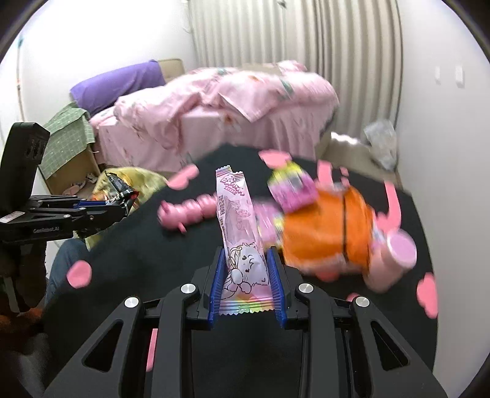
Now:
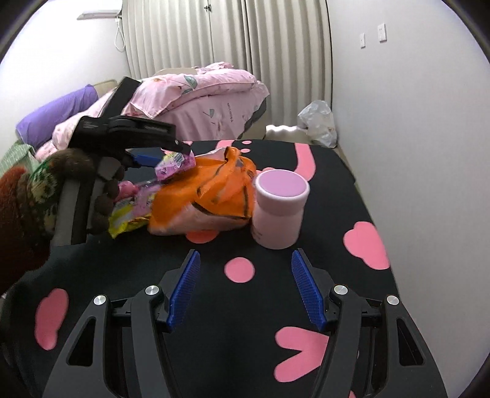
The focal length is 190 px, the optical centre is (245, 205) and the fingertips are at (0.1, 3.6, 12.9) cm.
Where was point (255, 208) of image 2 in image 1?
[374, 259]
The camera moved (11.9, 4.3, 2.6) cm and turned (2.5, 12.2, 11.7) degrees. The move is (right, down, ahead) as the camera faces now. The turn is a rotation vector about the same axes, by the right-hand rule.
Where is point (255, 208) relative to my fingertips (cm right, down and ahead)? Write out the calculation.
Match in image 1: (374, 259)
Lens distortion: too large to triangulate
Depth ≈ 17.9 cm
Right of the camera = (x - centre x) * depth / focal length = (255 - 245) * 17.9 / 190 = 0.9 cm
Down from the camera = (y - centre y) * depth / focal length = (208 - 205) * 17.9 / 190 = 0.3 cm
From the fingertips = (right, down, depth) - fingertips = (0.9, 0.3, 17.9) - (0.1, 3.6, 12.9) = (0.8, -3.3, 5.0) cm
Between the fingers? no
